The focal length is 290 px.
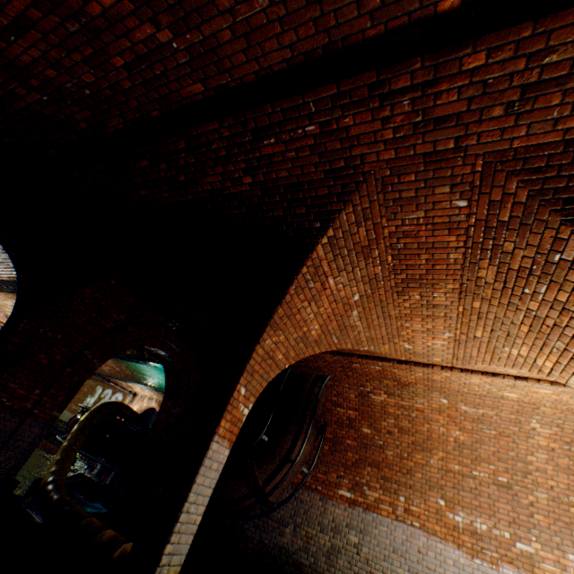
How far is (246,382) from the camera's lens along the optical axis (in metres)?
4.03

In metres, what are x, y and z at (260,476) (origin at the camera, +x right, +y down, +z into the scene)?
(-0.59, 4.27, 6.45)

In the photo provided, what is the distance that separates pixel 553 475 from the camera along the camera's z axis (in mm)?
5539

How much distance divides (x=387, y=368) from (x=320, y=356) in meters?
1.45

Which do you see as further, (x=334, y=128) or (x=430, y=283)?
(x=430, y=283)

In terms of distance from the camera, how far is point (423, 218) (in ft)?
10.3

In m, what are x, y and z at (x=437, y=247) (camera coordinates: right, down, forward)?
(1.78, -0.46, 3.39)

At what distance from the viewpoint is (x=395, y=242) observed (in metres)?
3.53

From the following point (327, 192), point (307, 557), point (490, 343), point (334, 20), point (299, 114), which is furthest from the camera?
point (307, 557)

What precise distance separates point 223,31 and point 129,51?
36.1 inches

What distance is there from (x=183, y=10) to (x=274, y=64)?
0.74 metres

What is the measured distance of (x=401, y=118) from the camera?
2.37 metres

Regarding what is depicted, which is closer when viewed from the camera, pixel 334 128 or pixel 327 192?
pixel 334 128

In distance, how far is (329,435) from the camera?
24.8 feet

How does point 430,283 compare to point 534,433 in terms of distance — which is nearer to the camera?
point 430,283

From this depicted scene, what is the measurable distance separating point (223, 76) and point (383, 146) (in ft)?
5.18

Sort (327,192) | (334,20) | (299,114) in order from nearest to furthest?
(334,20), (299,114), (327,192)

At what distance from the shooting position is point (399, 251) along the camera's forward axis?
3.62 meters

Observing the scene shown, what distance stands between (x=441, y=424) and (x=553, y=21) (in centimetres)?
686

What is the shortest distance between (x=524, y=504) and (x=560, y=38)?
24.9 ft

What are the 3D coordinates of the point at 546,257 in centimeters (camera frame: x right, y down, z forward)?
(253, -28, 279)

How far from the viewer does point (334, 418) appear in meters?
7.58

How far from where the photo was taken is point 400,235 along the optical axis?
3.42m
